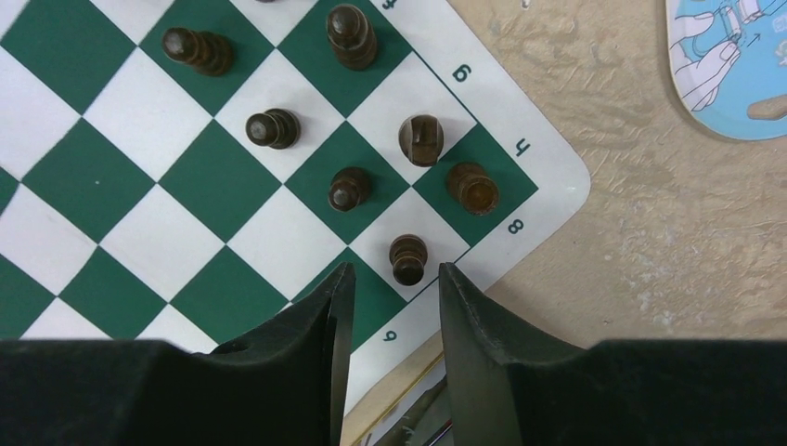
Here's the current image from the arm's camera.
<question>how far sideways is the dark brown pawn at pixel [351, 32] from the tool tip
(Unit: inches)</question>
<answer>Left: 0.5 inches</answer>
<question>Looking at the image, does the board at pixel [173, 232] sit to the right of the end effector?</question>
<answer>No</answer>
